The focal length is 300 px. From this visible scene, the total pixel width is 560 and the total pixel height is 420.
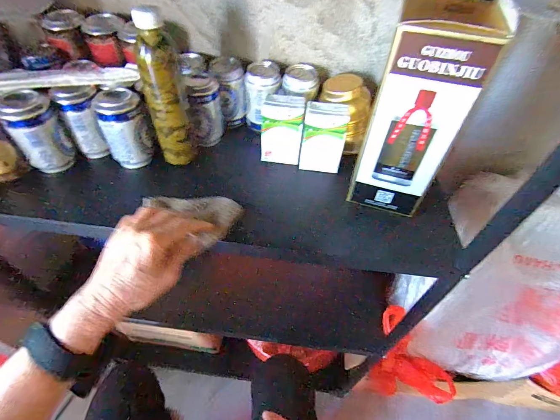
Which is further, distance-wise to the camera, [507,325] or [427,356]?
[427,356]

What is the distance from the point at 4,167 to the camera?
1.457 ft

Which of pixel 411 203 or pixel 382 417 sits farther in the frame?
pixel 382 417

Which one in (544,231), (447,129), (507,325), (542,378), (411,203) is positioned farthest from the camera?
(542,378)

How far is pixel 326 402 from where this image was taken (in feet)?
2.848

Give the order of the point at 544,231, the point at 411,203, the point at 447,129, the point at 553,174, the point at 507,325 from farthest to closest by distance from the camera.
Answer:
the point at 507,325 > the point at 544,231 > the point at 411,203 > the point at 447,129 > the point at 553,174

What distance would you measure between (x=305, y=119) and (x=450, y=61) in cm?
20.4

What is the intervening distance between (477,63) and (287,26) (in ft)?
1.054

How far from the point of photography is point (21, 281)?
0.627m

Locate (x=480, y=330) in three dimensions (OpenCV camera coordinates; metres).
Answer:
(0.453, 0.272, 0.669)

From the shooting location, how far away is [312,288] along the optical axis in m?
0.831

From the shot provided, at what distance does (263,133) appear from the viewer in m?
0.490

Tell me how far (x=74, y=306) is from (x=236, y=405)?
790 millimetres

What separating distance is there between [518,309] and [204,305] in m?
0.765

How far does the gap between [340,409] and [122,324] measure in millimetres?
676

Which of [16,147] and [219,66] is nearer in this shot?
[16,147]

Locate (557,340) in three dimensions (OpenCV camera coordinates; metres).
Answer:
(0.599, 0.281, 0.638)

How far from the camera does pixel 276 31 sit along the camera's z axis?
503 millimetres

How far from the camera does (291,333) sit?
84.1 cm

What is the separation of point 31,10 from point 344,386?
1.091 meters

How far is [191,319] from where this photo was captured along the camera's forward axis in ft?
2.803

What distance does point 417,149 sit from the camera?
37.0 cm

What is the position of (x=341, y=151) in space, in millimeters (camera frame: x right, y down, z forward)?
(100, -96, 485)
